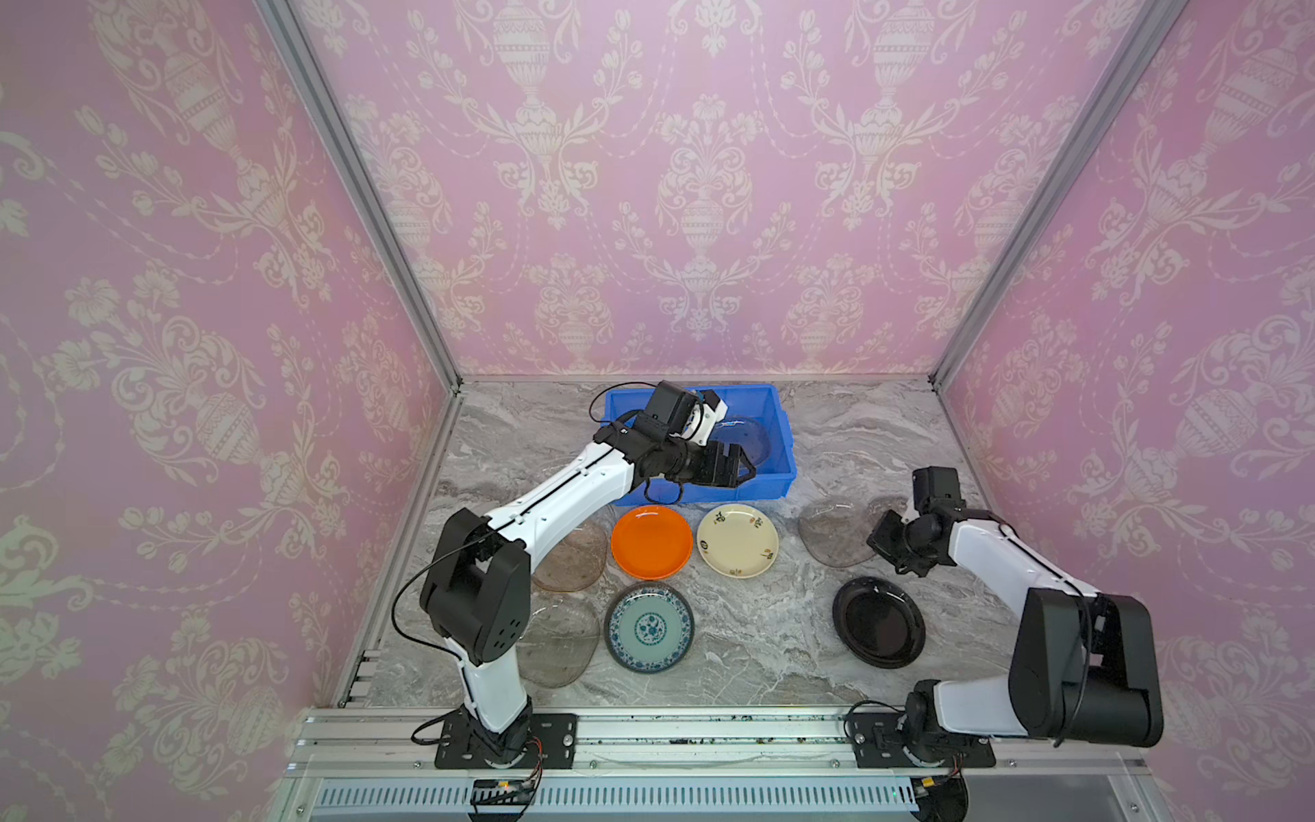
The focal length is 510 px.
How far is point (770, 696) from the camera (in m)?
0.797
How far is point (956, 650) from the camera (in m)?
0.837
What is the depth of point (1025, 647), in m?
0.468
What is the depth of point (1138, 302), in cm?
76.1
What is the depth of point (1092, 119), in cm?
79.3
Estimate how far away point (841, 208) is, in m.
0.941
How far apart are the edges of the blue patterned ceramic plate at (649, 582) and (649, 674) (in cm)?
14.7
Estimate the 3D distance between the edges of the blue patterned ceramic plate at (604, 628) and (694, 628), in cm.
15.2
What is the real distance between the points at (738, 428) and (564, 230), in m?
0.535
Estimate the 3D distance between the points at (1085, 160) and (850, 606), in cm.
83.4
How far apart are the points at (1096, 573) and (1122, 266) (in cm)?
48.5
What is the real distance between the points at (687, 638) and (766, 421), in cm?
50.0
